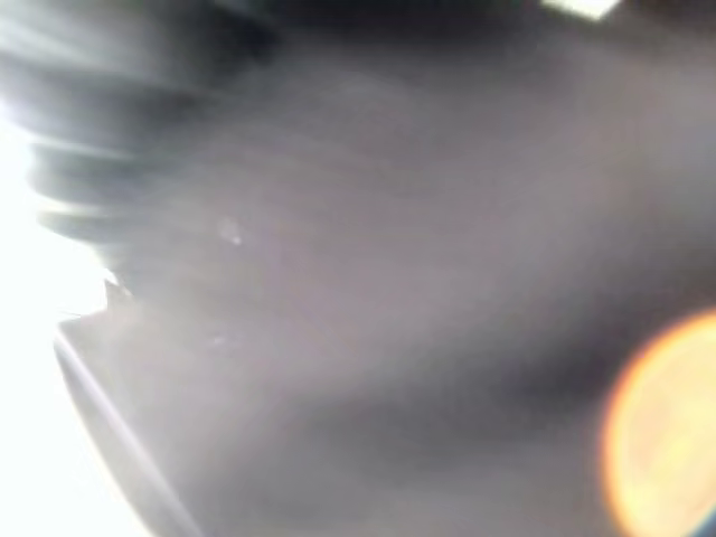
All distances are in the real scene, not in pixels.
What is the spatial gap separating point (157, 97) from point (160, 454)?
0.402 feet

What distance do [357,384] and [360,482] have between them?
0.086 feet

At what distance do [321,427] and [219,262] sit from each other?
6.7 centimetres

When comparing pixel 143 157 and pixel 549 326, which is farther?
pixel 143 157

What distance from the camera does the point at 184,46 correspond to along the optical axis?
119 millimetres

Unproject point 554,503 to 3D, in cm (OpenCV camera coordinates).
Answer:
(5.1, 5.3, 8.5)

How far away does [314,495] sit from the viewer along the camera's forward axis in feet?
0.323

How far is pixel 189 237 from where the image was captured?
0.133 metres

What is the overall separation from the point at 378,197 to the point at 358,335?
0.045 metres

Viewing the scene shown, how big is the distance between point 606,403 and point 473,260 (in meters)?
0.049

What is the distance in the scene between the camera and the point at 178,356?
0.411 feet

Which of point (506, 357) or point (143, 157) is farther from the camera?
point (143, 157)

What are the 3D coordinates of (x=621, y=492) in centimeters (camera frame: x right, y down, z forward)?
(6.8, 5.0, 8.5)

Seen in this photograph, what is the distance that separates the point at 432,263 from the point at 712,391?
0.268 ft

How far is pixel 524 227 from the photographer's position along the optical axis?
0.109m

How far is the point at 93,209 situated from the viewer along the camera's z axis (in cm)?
13.6

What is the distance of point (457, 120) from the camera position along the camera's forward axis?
112 millimetres

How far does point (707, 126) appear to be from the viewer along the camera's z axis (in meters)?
0.120

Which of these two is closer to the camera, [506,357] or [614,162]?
[506,357]

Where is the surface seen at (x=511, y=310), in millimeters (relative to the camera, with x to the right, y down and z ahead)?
(48, 7, 100)

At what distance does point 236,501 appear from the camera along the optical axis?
4.06 inches
